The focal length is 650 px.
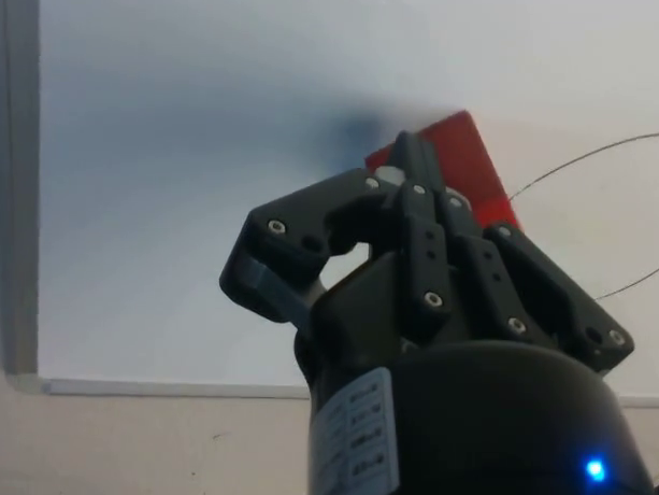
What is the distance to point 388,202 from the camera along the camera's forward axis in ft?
0.635

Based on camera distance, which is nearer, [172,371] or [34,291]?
[34,291]

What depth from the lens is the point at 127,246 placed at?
1.046ft

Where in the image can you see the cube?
(455, 159)

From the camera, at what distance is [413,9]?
0.238 metres

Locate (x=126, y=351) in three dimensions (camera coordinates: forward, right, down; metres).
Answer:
(0.393, -0.122, 0.062)

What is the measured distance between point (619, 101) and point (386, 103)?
103 millimetres

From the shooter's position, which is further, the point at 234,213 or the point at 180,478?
the point at 180,478

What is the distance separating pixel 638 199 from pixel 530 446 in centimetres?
27.3

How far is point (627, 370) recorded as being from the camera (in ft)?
1.679

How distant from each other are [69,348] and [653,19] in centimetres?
33.7

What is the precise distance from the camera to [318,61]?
0.250 m

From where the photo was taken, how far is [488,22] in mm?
246

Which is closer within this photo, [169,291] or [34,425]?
[169,291]

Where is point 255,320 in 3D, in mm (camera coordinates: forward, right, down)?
(383, -44, 43)

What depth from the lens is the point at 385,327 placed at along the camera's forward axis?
140 millimetres

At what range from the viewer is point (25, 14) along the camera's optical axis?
0.223m

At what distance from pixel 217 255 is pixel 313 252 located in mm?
182
